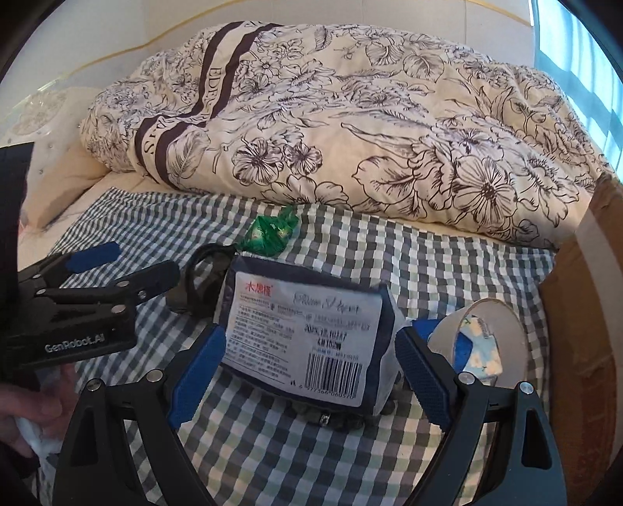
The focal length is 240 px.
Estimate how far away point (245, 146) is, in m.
0.283
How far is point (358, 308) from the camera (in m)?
0.123
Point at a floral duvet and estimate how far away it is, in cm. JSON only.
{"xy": [384, 122], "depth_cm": 24.9}
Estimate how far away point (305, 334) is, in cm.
13.0
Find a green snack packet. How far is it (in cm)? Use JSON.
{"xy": [269, 234], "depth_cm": 23.1}
